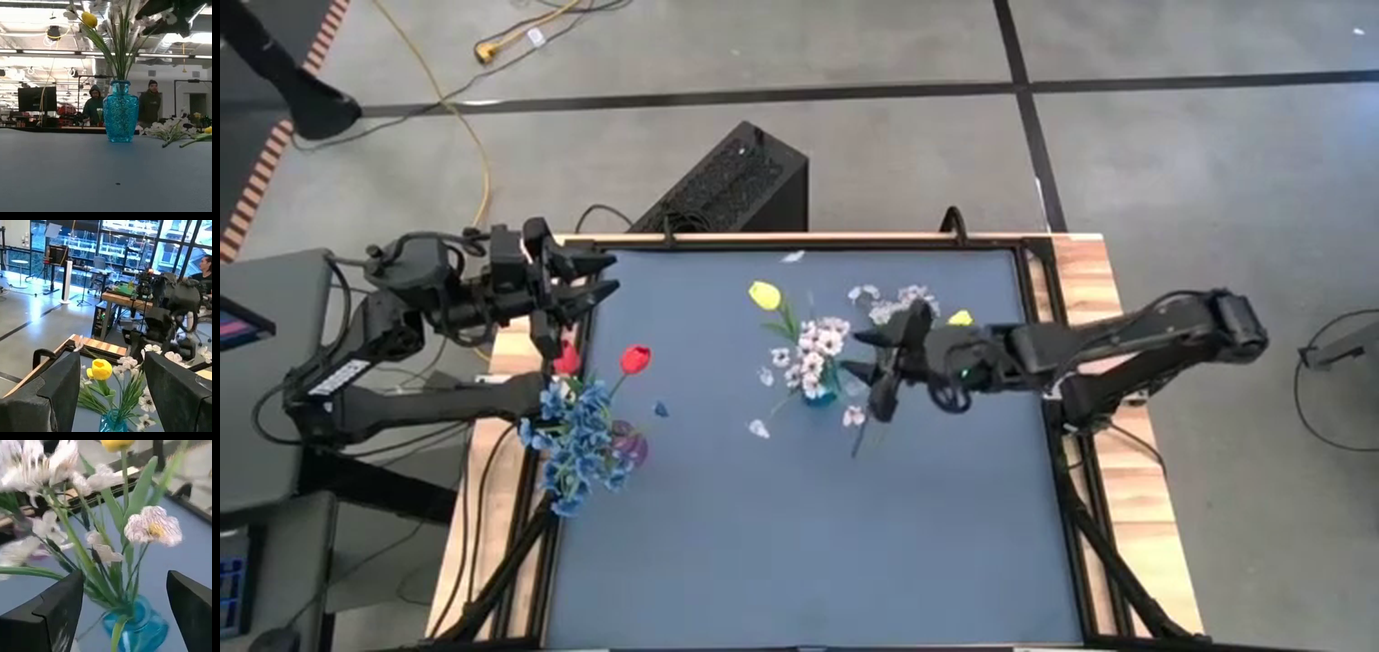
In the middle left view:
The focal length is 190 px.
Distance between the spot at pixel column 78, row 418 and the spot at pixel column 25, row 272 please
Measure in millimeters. ~4959 millimeters
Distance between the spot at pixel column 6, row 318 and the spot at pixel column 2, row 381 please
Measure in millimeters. ~1443 millimeters
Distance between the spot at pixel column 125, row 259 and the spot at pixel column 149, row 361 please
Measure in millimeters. ~4704 millimeters
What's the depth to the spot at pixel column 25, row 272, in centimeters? ~479.3 centimeters
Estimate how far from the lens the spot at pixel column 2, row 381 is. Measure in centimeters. ~169.8 centimeters
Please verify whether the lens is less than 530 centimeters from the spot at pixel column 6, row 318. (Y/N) Y
